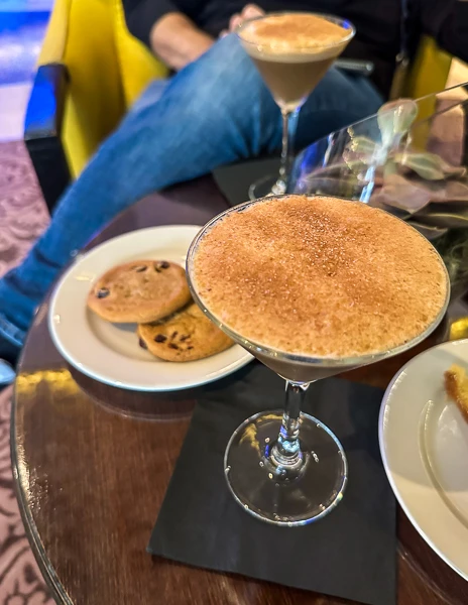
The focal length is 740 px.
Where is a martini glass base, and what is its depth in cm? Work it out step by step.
Pixel: (280, 482)
Edges: (225, 454), (344, 488)
Span in the image = √((344 − 225)² + (488 − 454)²) = 124 px
Real span ≈ 7.3 cm
Depth = focal length × real span ÷ span in the image = 740 × 7.3 ÷ 124 = 43.6 cm
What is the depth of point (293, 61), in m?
0.570
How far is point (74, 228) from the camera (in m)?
0.678
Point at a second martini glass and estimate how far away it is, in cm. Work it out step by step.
Pixel: (291, 70)
Edges: (267, 195), (302, 13)
Span in the image = √((302 − 267)² + (195 − 13)²) = 185 px
Real span ≈ 14.7 cm
Depth = focal length × real span ÷ span in the image = 740 × 14.7 ÷ 185 = 58.8 cm
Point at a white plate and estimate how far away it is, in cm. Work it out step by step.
Pixel: (121, 340)
Edges: (81, 257), (176, 388)
Span in the image = √((176 − 81)² + (388 − 257)²) = 162 px
Real span ≈ 10.6 cm
Depth = focal length × real span ÷ span in the image = 740 × 10.6 ÷ 162 = 48.4 cm
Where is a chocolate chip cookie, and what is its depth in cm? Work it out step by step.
Pixel: (139, 291)
Edges: (88, 301), (187, 283)
Span in the image = √((187 − 88)² + (301 − 283)²) = 101 px
Real span ≈ 6.8 cm
Depth = focal length × real span ÷ span in the image = 740 × 6.8 ÷ 101 = 49.8 cm
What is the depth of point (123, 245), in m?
0.558
